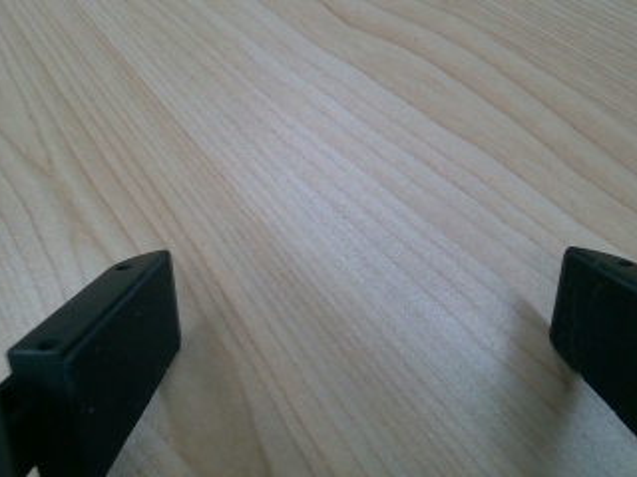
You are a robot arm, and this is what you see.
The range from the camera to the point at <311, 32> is 5.9 inches.
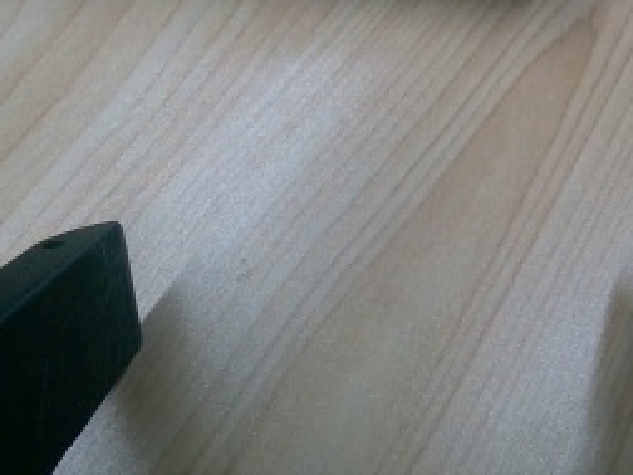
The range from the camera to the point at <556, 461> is 3.3 inches.
